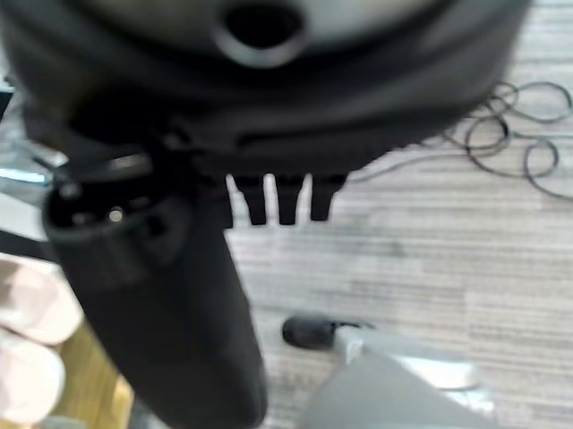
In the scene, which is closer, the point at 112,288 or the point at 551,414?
the point at 112,288

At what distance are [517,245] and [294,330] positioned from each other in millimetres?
493

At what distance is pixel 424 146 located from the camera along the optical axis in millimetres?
659

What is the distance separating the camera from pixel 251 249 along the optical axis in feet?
2.187

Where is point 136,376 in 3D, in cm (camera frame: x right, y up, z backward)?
(-3.7, -3.8, -6.6)

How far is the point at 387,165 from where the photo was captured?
0.660 m

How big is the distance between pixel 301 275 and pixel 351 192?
9.22 inches

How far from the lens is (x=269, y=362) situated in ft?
1.897

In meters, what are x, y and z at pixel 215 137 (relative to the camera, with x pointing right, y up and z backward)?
(-0.013, 0.016, -0.050)

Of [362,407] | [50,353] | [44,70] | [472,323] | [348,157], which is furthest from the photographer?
[472,323]

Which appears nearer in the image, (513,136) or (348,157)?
(348,157)

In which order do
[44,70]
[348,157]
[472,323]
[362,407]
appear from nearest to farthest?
[44,70] → [348,157] → [362,407] → [472,323]

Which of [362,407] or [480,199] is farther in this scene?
[480,199]

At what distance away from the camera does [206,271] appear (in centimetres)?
5.9

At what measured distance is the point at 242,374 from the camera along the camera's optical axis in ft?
0.236

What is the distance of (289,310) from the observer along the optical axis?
0.602m

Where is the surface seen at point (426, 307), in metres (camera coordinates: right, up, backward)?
(0.287, -0.172, -0.551)

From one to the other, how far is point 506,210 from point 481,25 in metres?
0.690

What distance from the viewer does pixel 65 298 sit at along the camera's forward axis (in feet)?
1.187

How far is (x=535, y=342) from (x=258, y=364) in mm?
654

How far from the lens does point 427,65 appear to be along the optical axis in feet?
0.156

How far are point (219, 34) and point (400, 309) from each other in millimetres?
610

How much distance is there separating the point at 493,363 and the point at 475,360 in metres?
0.030
